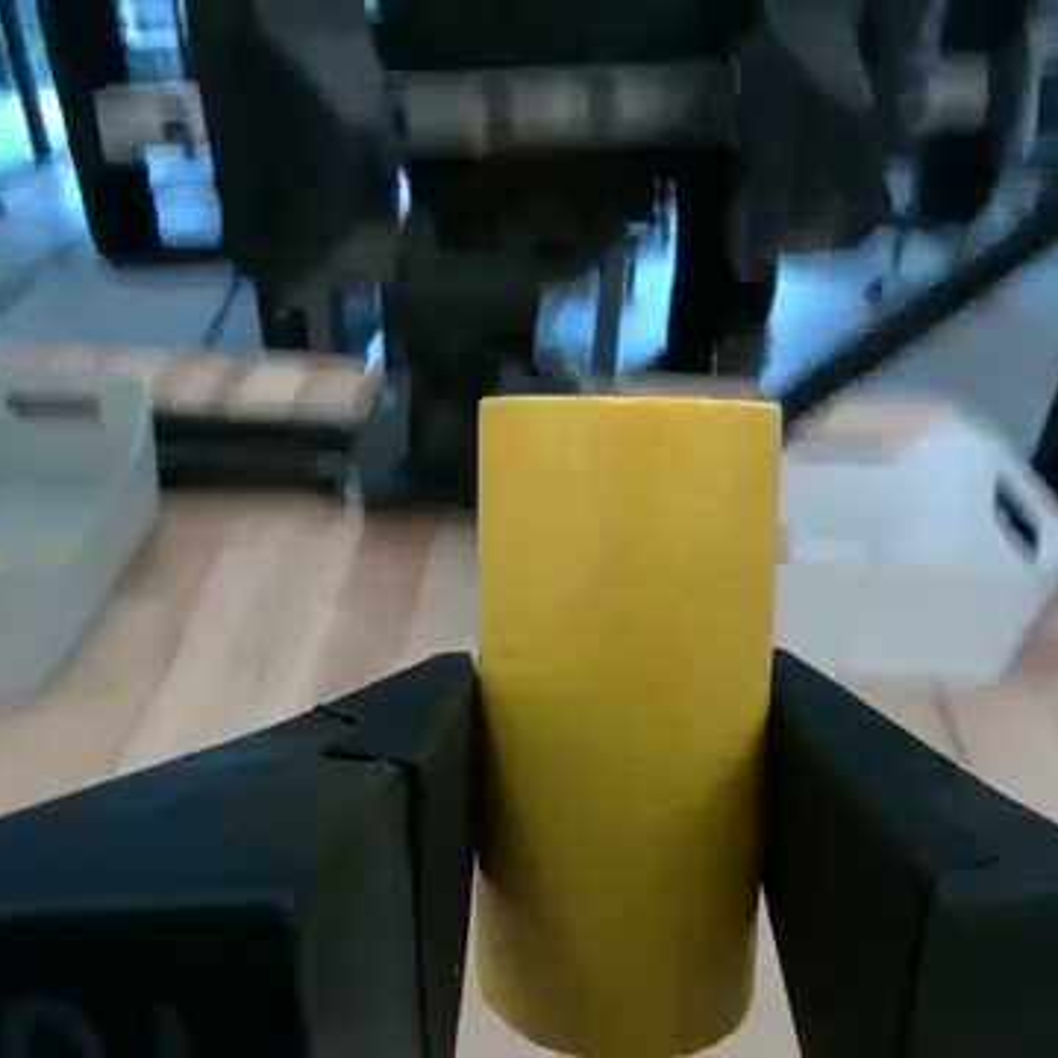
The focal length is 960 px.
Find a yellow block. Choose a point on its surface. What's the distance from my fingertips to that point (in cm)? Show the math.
Where the fingertips would meet: pixel (603, 704), depth ~ 11.0 cm
Yellow block: pixel (627, 480), depth ~ 8.2 cm
Forward = object depth - fingertip depth = 8.2 - 11.0 = -2.8 cm
Right of the fingertips ~ 0.0 cm
Down from the fingertips ~ -2.4 cm
Distance = sqrt(forward**2 + right**2 + down**2) = sqrt((-2.8)**2 + 0.0**2 + (-2.4)**2) = 3.7 cm
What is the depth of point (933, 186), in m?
0.204
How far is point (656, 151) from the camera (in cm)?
19.0
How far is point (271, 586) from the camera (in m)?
0.514
